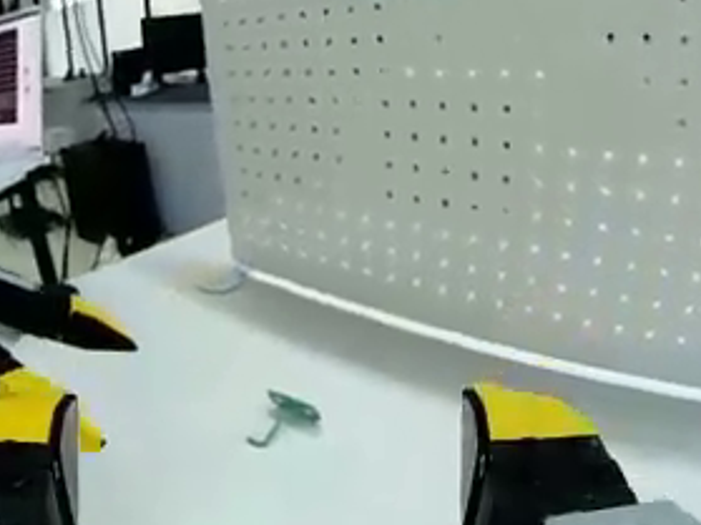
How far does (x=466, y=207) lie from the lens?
0.405 metres

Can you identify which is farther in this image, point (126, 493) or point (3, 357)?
point (126, 493)

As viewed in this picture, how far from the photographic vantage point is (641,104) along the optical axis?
296mm

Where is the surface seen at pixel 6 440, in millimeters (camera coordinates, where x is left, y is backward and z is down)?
(59, -78, 36)

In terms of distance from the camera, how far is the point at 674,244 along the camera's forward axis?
31.8cm

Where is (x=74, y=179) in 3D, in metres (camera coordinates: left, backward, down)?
(1.473, -2.550, -0.403)

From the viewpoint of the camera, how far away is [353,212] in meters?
0.474

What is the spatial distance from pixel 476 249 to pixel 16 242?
3.104 metres

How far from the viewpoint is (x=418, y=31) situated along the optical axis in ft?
1.201

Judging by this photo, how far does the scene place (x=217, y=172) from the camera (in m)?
2.230

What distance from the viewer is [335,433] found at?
36.9cm

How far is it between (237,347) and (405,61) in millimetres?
286

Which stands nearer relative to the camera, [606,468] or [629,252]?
[606,468]

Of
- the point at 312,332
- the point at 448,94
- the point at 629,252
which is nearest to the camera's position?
the point at 629,252

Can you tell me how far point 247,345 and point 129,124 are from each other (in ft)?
7.858

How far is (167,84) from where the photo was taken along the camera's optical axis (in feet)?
8.632

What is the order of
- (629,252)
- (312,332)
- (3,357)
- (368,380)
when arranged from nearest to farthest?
(3,357) → (629,252) → (368,380) → (312,332)

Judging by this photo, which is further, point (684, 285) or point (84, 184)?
point (84, 184)

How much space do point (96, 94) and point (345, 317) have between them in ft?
9.208

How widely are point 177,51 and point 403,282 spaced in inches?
102.83

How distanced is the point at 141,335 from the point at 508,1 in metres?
0.431

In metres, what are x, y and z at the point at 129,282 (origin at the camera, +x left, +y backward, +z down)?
(0.257, -0.589, 0.031)

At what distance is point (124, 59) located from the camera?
8.604 ft
